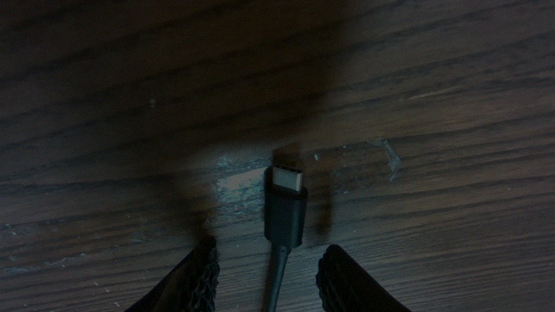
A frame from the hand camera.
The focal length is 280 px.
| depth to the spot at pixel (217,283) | 103mm. |
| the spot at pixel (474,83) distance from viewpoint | 70mm. |
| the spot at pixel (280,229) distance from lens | 84mm. |
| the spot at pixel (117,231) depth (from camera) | 87mm. |
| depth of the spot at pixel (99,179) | 75mm. |
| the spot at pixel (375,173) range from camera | 84mm. |
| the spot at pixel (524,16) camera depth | 61mm. |
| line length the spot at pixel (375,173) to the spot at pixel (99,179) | 78mm. |
